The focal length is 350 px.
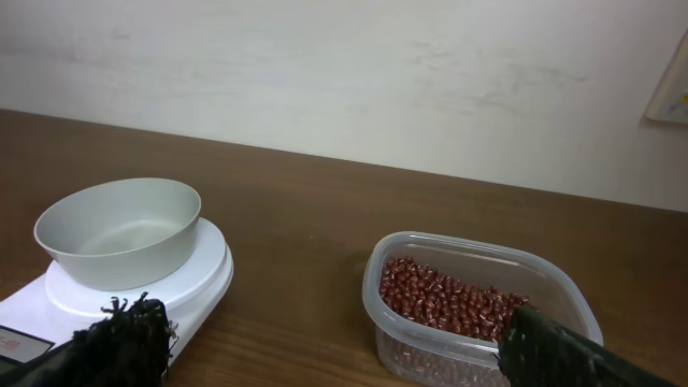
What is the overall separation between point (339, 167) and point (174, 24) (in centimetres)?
37.3

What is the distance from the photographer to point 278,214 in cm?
46.2

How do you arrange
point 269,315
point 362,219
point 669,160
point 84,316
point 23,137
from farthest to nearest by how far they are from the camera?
1. point 23,137
2. point 669,160
3. point 362,219
4. point 269,315
5. point 84,316

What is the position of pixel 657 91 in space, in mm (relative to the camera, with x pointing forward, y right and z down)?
(482, 440, -141)

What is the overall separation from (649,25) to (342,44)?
0.41 metres

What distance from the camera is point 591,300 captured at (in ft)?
1.19

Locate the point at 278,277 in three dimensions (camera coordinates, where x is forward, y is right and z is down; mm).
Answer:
(359, -64, 87)

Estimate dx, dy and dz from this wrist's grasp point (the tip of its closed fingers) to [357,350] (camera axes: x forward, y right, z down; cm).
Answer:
(19.5, 1.4, 9.7)

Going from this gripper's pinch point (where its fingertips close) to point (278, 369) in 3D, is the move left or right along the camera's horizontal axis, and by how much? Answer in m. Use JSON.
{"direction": "left", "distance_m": 0.048}

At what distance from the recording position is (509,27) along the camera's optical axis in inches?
19.28

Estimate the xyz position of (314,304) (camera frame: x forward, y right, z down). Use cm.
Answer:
(33.0, -2.5, 10.6)

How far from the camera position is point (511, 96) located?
52.9cm

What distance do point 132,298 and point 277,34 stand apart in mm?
452

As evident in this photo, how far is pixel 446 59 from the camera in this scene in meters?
0.53

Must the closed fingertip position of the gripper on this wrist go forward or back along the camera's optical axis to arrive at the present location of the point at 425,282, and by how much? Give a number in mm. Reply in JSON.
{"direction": "forward", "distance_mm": 200}

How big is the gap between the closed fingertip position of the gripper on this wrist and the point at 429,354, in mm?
169

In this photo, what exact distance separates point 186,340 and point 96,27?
0.63 metres

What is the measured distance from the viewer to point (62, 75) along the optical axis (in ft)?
2.25

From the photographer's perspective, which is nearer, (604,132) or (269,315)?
(269,315)

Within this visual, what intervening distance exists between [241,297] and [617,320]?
36.7 cm

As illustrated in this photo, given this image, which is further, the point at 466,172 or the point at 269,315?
the point at 466,172

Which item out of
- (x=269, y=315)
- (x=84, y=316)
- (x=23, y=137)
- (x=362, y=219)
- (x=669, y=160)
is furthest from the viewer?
(x=23, y=137)

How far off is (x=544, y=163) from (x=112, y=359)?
62.6 centimetres

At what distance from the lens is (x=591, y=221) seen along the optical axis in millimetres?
504

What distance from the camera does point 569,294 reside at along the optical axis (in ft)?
0.86

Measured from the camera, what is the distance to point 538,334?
0.264ft

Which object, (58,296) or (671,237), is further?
(671,237)
